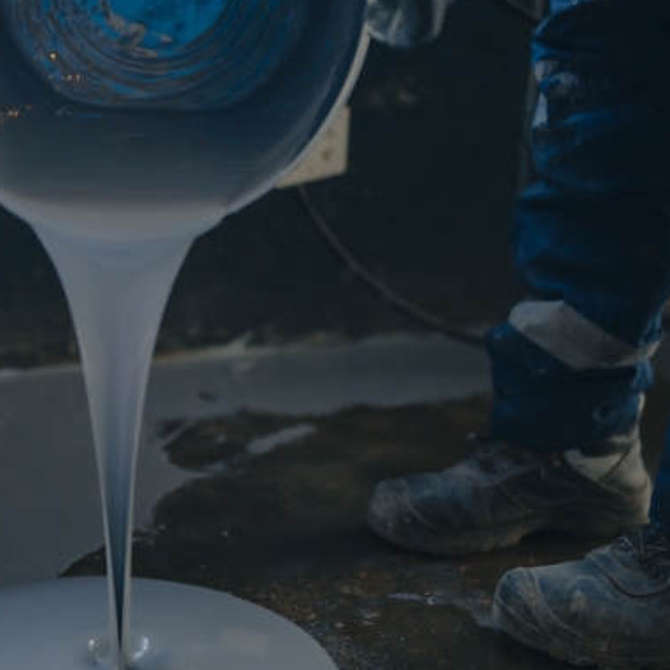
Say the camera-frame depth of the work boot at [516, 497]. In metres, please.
around 1.740 m
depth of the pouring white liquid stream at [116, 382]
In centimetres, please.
around 148.3 cm
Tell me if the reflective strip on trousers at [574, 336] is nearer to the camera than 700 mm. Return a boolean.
false
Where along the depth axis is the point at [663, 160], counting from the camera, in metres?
around 1.619 m
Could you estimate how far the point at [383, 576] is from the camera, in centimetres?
around 169.1 cm
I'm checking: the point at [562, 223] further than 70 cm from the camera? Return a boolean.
true
